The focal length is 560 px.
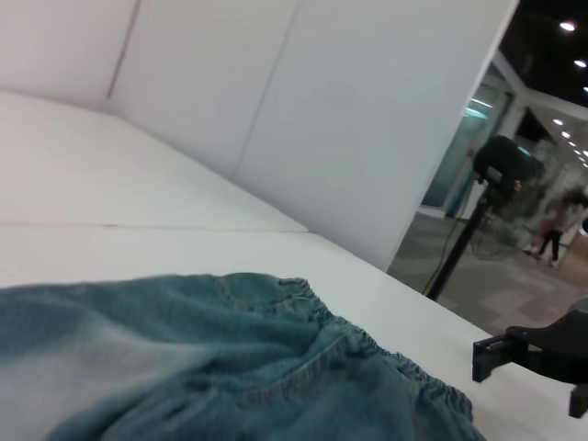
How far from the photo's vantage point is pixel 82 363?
360 millimetres

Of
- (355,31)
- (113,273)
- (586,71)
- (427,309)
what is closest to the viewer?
(113,273)

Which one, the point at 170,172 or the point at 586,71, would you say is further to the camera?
the point at 586,71

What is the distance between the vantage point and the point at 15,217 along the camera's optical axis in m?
0.56

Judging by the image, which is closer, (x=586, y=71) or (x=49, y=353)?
(x=49, y=353)

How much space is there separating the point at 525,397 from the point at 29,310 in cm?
52.4

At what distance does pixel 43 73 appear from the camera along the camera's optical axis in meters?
1.14

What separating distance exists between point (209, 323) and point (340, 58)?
693 millimetres

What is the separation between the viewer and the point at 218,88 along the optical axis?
1153 millimetres

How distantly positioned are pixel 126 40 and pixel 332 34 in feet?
1.65

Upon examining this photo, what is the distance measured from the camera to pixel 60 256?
514 millimetres

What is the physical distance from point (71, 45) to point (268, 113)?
0.44 meters

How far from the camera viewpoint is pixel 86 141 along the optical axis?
1.00m

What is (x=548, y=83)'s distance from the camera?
5.23 m

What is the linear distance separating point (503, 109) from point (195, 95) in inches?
192.27

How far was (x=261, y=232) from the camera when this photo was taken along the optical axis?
2.827 ft

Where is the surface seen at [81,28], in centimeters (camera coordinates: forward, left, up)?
(116.5, 42.6, 40.5)

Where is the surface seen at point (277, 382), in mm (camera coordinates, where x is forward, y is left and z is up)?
(400, 8, -113)

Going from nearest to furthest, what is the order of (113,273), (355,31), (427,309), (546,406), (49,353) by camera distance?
(49,353), (113,273), (546,406), (427,309), (355,31)

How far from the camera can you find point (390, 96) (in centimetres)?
98.5

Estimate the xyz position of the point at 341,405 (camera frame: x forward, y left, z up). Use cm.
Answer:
(42.7, -4.0, -13.8)

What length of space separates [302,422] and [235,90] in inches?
34.05

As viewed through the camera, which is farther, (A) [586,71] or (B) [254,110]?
(A) [586,71]
